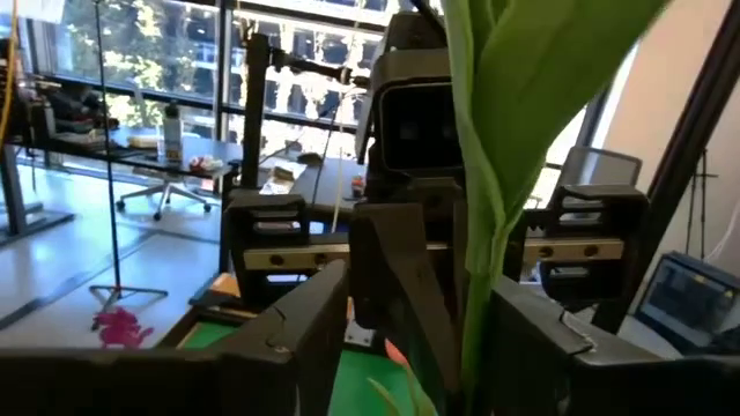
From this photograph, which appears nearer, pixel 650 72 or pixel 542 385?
pixel 542 385

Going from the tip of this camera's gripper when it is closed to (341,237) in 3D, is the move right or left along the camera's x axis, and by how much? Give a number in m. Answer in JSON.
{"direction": "left", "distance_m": 0.025}

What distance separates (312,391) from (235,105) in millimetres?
3619

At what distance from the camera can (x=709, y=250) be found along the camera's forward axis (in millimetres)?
2866

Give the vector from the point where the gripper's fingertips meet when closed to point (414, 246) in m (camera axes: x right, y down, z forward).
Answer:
(0.006, -0.005, 0.037)

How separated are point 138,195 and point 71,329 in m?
1.71

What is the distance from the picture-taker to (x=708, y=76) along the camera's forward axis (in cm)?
50.3

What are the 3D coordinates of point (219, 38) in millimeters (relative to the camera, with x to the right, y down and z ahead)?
(-1298, -1458, 3127)

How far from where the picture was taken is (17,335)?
5.633ft

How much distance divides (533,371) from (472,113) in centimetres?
5.0

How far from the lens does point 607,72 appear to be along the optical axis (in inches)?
2.42

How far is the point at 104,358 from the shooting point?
34 mm

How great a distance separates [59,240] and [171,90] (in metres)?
1.51

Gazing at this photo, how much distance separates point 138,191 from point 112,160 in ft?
5.33

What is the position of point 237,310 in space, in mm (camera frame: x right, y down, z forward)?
(-267, 194, 733)

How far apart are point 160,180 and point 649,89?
13.214 feet

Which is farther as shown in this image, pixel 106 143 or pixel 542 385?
pixel 106 143

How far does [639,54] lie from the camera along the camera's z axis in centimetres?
276.2

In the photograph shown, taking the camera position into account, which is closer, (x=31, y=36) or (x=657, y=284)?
(x=657, y=284)

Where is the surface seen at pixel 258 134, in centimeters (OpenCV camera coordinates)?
(-31.1, -20.9, 101.3)

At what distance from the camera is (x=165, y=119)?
6.113 ft

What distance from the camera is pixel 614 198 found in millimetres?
162

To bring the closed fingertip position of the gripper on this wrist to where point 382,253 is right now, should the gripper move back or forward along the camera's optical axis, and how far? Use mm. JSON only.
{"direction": "forward", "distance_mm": 35}

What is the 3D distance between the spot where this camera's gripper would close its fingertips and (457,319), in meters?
0.03

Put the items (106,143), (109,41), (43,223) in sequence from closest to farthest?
(106,143) < (43,223) < (109,41)

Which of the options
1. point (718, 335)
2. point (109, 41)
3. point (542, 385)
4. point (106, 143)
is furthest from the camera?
point (109, 41)

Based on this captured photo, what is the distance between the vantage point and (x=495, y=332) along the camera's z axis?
8.4 centimetres
